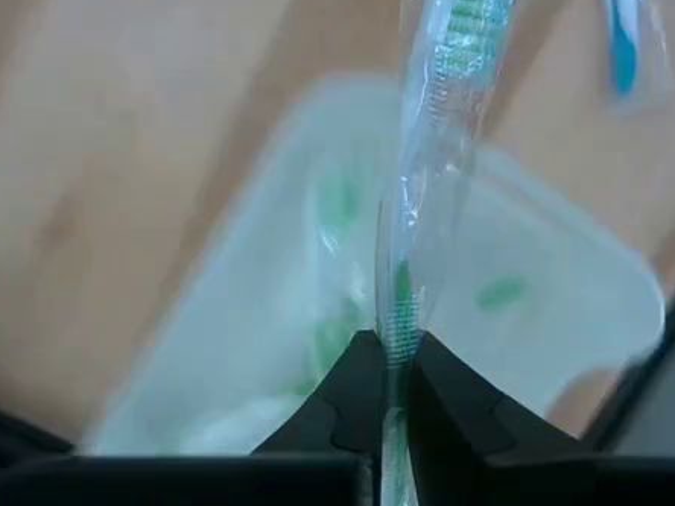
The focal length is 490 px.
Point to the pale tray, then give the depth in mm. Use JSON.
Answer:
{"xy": [579, 287], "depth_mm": 245}

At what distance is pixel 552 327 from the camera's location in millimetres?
247

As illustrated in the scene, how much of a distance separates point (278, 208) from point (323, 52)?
0.239 feet

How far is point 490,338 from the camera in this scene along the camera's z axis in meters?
0.24

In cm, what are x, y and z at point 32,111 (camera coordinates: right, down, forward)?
(-13.3, -6.2, 21.7)

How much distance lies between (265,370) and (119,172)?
0.11 m

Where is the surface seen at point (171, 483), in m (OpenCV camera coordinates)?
(-0.012, 0.016, 0.034)

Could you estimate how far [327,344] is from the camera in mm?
238

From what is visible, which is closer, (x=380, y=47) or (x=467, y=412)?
(x=467, y=412)

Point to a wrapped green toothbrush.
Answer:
[429,149]

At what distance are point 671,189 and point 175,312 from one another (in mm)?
251

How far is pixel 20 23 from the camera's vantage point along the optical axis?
212 mm

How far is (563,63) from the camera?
228mm

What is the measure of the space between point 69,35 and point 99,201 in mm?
71

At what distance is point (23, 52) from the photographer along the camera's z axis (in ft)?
0.70

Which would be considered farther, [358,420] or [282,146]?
[282,146]

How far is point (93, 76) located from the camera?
0.712ft

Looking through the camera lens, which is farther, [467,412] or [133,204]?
[133,204]

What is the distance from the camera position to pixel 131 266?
0.755 ft
